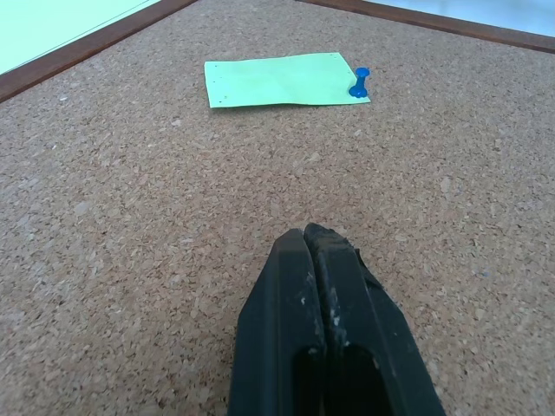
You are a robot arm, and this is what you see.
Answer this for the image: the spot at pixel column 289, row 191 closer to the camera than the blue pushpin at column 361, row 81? yes
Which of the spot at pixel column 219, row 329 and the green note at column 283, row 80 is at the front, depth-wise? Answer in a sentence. Looking at the spot at pixel column 219, row 329 and the green note at column 283, row 80, the camera sits closer to the spot at pixel column 219, row 329.
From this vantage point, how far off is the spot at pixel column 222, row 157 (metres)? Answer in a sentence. The distance from the camera to the spot at pixel column 222, row 157 is 0.132 metres.
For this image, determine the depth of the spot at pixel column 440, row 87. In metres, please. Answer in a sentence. Relative to the camera, the spot at pixel column 440, row 87 sits at a depth of 0.169 metres.
